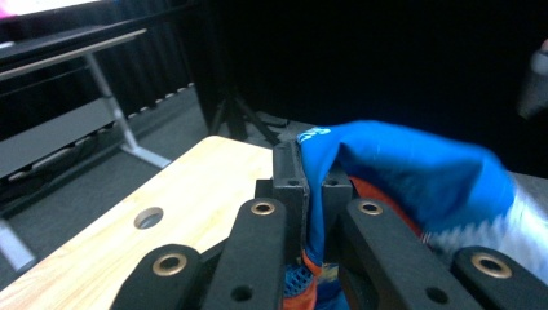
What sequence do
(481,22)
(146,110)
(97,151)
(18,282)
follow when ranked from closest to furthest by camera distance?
(18,282), (481,22), (97,151), (146,110)

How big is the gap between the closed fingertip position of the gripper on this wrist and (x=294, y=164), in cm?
2.1

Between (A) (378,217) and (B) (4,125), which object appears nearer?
(A) (378,217)

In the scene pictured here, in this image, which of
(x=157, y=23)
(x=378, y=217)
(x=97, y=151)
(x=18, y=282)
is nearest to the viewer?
(x=378, y=217)

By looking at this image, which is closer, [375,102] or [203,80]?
[375,102]

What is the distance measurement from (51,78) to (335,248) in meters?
2.044

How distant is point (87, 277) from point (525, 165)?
4.962 feet

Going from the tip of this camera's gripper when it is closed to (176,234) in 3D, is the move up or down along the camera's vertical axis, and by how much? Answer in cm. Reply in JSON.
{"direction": "down", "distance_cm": 11.7}

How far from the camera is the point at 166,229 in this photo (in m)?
0.451

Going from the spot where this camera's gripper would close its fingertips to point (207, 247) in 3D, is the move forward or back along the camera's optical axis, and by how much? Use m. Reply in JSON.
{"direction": "forward", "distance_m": 0.300}

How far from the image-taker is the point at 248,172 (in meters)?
0.543

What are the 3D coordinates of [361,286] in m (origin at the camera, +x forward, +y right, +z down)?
(0.070, 0.022, 0.033)

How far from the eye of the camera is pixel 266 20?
147.9cm

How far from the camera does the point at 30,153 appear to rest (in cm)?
140.0

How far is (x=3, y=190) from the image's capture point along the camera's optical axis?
1.603 meters

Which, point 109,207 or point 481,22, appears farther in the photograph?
point 109,207

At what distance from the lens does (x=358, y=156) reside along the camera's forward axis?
0.312 ft

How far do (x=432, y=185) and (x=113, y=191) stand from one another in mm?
1733

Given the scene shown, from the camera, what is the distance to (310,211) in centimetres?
8.4

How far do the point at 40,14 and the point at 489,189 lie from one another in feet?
7.275

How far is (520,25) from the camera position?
3.023 feet

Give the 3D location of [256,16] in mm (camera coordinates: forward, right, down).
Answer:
(1496, -94, -746)

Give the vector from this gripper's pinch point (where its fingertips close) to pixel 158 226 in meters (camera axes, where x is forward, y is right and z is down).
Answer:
(0.345, -0.199, 0.110)

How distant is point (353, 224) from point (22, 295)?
0.516 metres

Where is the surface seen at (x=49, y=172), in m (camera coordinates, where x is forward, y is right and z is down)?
(1.716, -1.384, 0.105)

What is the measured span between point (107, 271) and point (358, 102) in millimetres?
1335

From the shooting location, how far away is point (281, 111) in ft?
5.974
